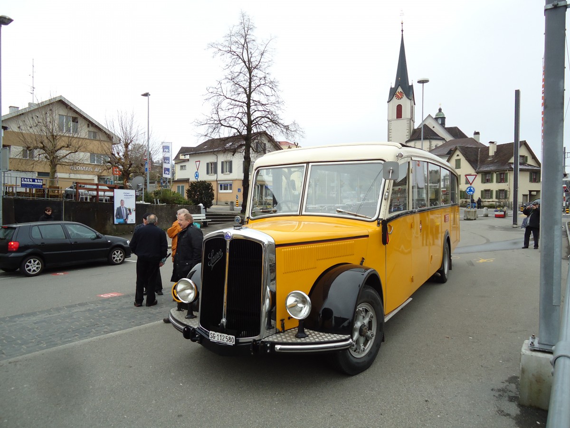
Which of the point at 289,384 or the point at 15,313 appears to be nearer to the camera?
the point at 289,384

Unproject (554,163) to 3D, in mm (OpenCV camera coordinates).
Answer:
(2279, -424, 3500)

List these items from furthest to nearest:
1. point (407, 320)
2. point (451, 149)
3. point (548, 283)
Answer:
point (451, 149)
point (407, 320)
point (548, 283)

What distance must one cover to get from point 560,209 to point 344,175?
7.75ft

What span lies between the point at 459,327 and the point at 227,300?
3602 millimetres

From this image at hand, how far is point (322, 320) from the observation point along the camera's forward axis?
3.85 m

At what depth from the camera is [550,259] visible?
3.52 metres

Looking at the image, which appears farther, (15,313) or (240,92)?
(240,92)

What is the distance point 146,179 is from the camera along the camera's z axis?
3909cm

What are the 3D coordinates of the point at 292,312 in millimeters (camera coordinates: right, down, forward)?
(69, 869, 3660)

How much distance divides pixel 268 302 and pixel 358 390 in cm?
118

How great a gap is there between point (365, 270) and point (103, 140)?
37737 mm

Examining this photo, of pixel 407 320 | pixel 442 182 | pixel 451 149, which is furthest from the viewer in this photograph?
pixel 451 149

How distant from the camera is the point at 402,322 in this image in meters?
6.04

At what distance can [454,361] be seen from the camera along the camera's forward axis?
14.9 feet

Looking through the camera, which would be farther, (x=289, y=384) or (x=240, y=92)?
(x=240, y=92)

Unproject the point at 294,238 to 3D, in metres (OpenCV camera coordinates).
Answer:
(0.09, 0.24, 3.96)

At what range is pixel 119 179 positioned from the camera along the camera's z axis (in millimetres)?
56625

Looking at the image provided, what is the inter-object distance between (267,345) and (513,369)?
105 inches

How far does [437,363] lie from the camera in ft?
14.7

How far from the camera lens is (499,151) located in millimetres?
61031

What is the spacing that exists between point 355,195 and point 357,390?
2.27 m

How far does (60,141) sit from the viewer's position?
98.4ft
